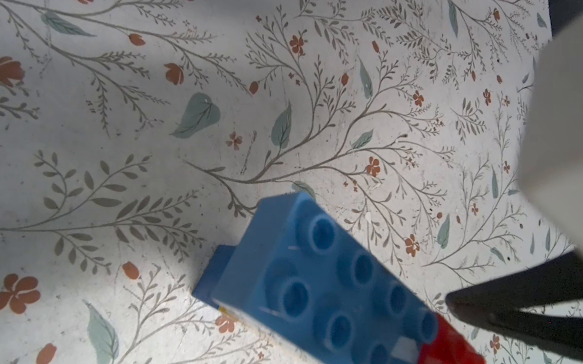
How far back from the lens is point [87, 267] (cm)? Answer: Roughly 14.6 cm
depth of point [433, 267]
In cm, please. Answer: Roughly 30.9 cm
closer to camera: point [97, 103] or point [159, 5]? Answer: Point [97, 103]
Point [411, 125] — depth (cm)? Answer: Roughly 31.3 cm
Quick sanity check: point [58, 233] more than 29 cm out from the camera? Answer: Nope
